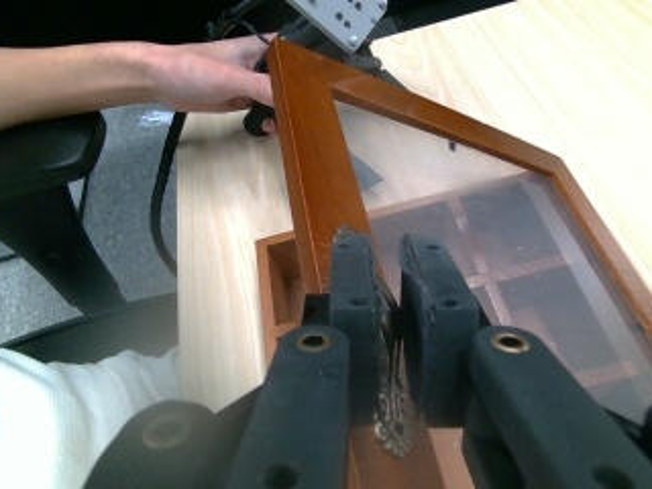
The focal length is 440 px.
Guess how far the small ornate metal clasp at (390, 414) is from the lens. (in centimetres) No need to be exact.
approximately 9 centimetres
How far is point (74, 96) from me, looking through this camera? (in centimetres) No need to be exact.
approximately 36 centimetres
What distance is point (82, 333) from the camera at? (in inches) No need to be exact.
approximately 20 inches
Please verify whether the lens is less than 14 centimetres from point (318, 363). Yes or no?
yes
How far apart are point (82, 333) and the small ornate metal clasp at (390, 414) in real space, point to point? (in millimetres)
approximately 501 millimetres
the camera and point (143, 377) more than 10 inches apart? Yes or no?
yes
